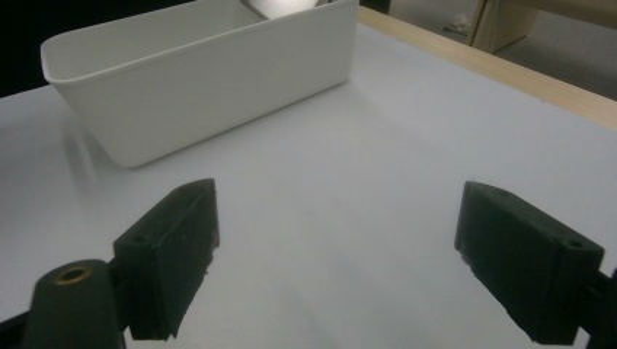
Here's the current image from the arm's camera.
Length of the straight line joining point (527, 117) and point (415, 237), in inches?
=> About 7.4 inches, straight-line.
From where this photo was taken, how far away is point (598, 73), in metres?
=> 1.641 metres from the camera.
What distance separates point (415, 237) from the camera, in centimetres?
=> Roughly 22.2 centimetres from the viewpoint.
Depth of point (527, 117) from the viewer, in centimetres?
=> 30.4 centimetres.
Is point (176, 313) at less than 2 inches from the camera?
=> No
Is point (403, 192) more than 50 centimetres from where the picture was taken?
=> No
